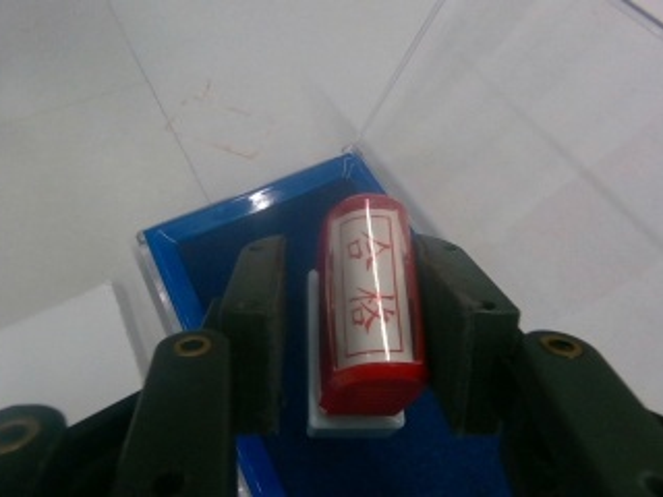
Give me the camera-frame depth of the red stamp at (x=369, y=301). 88 mm
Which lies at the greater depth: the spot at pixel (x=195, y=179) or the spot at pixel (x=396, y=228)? The spot at pixel (x=195, y=179)
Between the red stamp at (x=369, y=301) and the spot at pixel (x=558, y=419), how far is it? 39 mm
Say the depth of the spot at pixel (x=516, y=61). 236 mm
